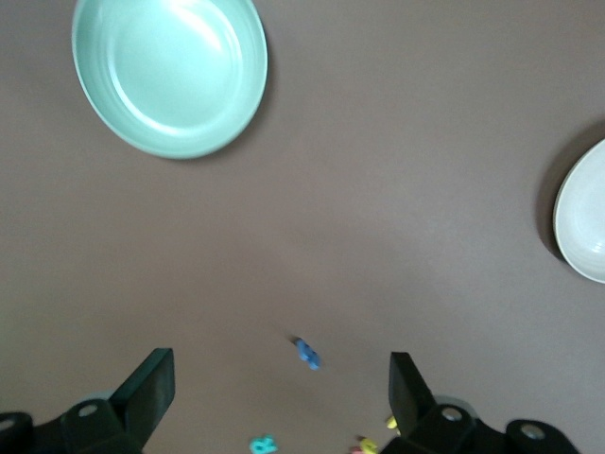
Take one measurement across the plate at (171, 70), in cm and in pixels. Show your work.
True size ≈ 19.5 cm
Edge pixels: (79, 79), (265, 79)
Apparent size = 265 − 79 = 186 px
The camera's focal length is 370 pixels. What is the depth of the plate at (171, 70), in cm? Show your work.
Depth = focal length × true size / apparent size = 370 × 19.5 / 186 = 38.8 cm
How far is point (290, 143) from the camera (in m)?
0.427
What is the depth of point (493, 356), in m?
0.518
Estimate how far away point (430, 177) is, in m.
0.442
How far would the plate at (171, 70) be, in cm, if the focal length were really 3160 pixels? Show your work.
Depth = focal length × true size / apparent size = 3160 × 19.5 / 186 = 331.3 cm
